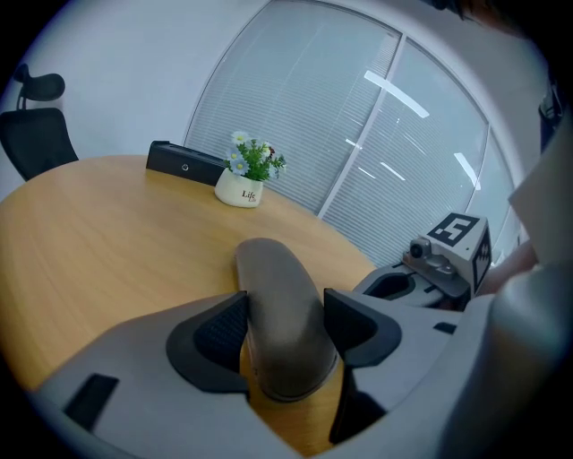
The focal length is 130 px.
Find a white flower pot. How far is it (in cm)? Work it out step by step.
Position in the image: (235, 190)
Endpoints: (217, 182), (260, 199)
Span in the image = sqrt((260 - 217)**2 + (199 - 182)**2) = 46 px
True span ~ 12.0 cm
Depth = focal length * true span / span in the image = 130 * 12.0 / 46 = 33.9 cm
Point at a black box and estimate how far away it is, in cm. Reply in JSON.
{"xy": [167, 158], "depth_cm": 28.7}
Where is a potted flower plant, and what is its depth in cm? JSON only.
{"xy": [253, 161], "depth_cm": 28.9}
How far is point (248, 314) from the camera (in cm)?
8.8
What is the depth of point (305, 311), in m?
0.083
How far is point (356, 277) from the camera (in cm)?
29.4
